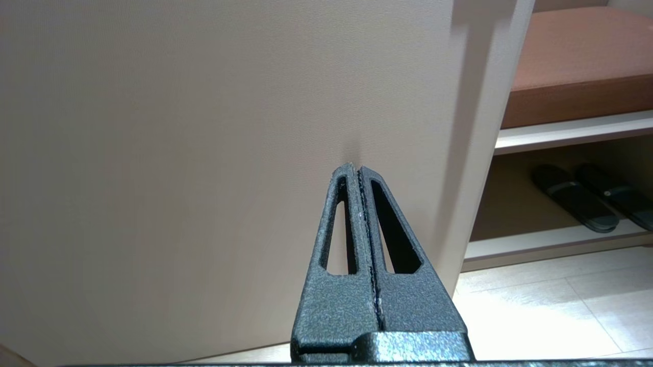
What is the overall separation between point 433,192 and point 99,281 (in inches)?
23.71

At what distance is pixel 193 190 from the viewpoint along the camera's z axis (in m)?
0.48

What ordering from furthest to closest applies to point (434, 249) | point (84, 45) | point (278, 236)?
point (434, 249), point (278, 236), point (84, 45)

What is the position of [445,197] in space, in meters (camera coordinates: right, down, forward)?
(0.206, 0.016, 0.574)

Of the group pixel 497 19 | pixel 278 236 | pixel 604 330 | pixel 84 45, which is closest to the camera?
pixel 84 45

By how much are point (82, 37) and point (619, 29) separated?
1102mm

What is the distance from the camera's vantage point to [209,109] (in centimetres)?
40.8

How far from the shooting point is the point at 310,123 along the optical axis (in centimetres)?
44.1

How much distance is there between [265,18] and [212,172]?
0.22 meters

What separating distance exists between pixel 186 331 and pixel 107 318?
155 mm

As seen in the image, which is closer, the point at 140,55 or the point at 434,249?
the point at 140,55

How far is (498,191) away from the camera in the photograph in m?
1.05

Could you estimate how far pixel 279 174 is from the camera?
1.599 feet

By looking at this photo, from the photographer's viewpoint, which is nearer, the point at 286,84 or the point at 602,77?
the point at 286,84

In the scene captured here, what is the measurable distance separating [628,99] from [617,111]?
27 millimetres

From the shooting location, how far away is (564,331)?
78.6cm

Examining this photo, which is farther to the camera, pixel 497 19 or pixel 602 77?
pixel 602 77

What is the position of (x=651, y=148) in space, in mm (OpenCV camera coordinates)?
(912, -111, 918)

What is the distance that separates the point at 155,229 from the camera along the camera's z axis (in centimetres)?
52.0

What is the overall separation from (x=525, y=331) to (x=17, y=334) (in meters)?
1.10

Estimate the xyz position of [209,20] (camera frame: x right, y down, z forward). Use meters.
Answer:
(-0.124, -0.178, 0.348)

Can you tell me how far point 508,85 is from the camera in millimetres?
455

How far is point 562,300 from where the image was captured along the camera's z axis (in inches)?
32.98
